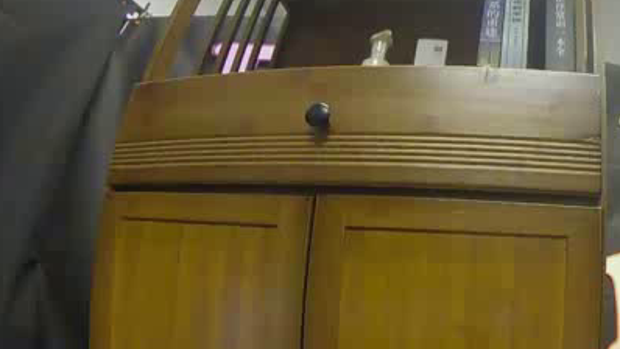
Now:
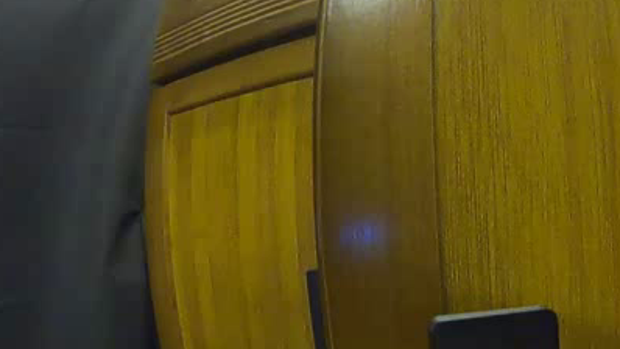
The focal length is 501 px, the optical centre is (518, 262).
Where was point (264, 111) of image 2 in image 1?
[202, 244]
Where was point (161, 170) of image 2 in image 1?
[111, 263]
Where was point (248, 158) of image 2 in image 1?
[186, 274]
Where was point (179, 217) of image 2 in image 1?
[123, 304]
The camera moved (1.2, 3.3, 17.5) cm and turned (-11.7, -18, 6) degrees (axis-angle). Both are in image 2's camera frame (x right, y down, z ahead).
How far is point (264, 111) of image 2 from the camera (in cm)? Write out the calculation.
Same point in image 1: (202, 244)
Lens distortion: too large to triangulate
Depth ≈ 31.4 cm
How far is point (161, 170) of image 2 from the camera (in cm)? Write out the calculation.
Same point in image 1: (111, 263)
Lens distortion: too large to triangulate
Depth ≈ 33.9 cm
